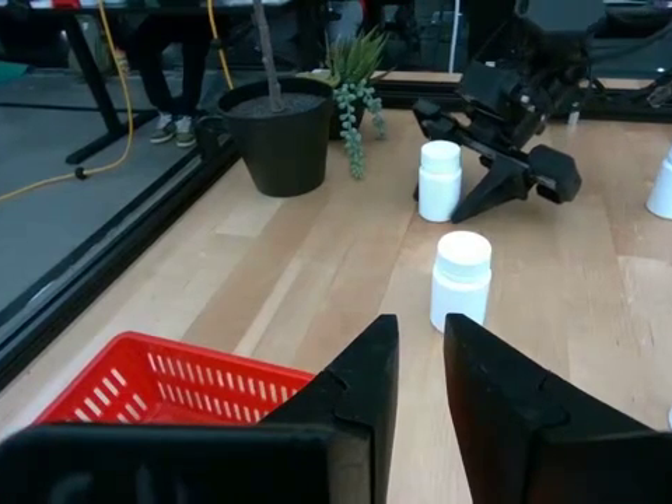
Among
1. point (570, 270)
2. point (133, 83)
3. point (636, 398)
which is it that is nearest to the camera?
point (636, 398)

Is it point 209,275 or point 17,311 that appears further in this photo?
point 17,311

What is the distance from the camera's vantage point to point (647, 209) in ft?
1.373

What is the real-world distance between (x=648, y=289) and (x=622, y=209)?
0.379 feet

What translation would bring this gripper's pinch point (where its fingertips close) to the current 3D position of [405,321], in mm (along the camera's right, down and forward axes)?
(35, 32, 230)

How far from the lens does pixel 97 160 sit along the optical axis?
256.5cm

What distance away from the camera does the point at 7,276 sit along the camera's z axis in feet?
6.013

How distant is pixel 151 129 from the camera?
2835 millimetres

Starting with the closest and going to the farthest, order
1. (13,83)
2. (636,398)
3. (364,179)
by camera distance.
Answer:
(636,398) < (364,179) < (13,83)

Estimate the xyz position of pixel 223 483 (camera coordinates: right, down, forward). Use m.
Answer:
(-0.009, 0.019, 0.037)

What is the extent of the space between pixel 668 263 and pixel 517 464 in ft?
1.278

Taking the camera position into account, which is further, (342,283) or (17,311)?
(17,311)

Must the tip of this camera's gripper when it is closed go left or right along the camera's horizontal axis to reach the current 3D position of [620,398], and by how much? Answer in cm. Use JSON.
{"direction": "right", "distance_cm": 16.0}

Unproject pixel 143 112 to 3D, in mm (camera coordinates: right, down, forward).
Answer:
(-1201, -873, 2928)

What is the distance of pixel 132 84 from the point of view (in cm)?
317.2

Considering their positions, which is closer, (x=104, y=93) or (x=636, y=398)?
(x=636, y=398)

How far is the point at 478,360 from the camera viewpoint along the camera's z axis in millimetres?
77

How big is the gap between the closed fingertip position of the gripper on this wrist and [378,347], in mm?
27

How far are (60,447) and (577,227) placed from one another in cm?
44.8

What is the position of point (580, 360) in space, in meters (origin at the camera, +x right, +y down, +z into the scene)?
(0.165, 0.073, 0.294)

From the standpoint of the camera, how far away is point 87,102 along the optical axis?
3.295m

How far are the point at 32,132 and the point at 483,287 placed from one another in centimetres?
343.4

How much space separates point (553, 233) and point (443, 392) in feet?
0.680

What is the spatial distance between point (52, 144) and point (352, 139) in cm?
284.9

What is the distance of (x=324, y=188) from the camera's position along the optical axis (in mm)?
506

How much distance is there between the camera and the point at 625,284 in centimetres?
34.4

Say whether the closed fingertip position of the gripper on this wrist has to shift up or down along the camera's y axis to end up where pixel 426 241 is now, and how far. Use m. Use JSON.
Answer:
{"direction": "up", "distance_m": 0.030}
